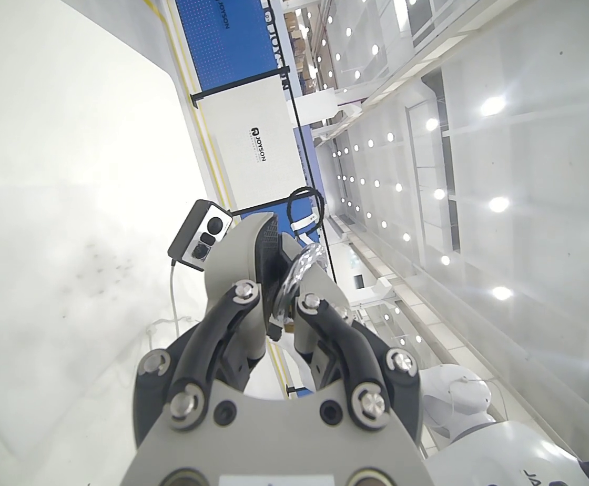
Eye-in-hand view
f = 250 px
> Need depth of pixel (172,194) from the camera.
around 49 cm
> Figure out whether pixel (332,138) or pixel (23,362) is nearer the camera.
pixel (23,362)
> Depth reading at pixel (91,327)?
around 25 cm
> Given pixel (387,223) and pixel (511,63), return the one farther from the camera.
pixel (387,223)
